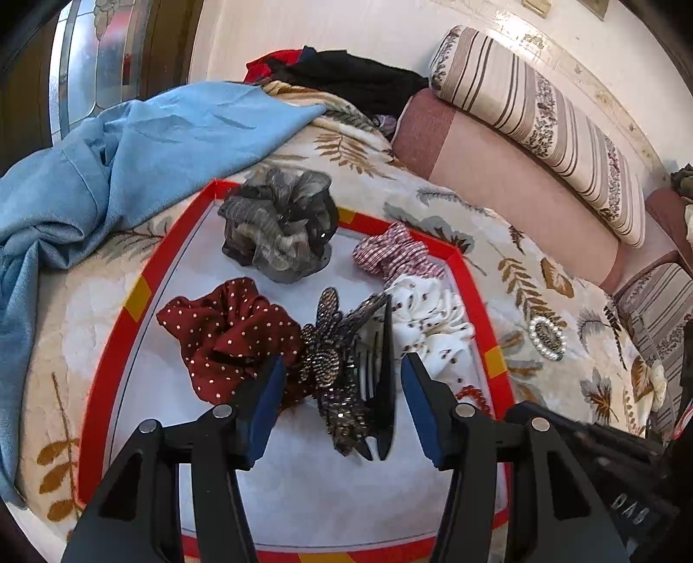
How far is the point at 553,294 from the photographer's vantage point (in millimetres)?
363

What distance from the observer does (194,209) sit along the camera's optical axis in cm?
18.5

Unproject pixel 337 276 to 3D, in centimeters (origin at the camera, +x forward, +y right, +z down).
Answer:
(21.2, -0.6, -1.1)

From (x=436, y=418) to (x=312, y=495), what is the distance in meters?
0.089

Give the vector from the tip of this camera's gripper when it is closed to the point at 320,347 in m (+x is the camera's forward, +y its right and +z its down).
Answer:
(0.002, -0.012, -0.006)

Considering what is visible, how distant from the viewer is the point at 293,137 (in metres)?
0.393

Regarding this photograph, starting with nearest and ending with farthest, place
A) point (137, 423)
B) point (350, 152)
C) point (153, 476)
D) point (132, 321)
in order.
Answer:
1. point (153, 476)
2. point (137, 423)
3. point (132, 321)
4. point (350, 152)

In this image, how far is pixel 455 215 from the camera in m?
0.402

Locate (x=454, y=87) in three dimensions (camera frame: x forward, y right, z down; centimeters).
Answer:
(38.2, 21.9, -40.5)

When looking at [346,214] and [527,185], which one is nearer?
[346,214]

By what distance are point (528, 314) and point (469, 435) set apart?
0.320 metres

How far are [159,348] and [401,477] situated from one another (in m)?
0.164

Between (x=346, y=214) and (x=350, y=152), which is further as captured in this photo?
(x=350, y=152)

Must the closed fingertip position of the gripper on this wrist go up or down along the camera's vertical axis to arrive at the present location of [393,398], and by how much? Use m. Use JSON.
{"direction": "down", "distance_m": 0.018}

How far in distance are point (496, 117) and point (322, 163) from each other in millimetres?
378

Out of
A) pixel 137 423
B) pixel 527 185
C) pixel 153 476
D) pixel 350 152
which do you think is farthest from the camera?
pixel 527 185

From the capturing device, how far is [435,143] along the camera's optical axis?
484mm

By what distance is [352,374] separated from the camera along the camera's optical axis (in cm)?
12.6

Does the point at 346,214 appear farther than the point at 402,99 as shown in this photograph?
No

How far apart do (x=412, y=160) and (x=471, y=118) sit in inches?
6.94

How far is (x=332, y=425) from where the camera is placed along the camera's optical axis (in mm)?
117

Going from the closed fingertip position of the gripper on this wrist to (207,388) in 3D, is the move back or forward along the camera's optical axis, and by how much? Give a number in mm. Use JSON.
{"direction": "back", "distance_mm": 21}

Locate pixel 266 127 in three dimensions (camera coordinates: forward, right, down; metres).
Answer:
(0.364, -0.129, -0.265)

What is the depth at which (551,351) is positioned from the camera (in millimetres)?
266

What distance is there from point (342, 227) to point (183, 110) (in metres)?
0.414

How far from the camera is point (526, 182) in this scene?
46.4 centimetres

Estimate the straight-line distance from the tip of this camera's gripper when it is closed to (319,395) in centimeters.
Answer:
2.2
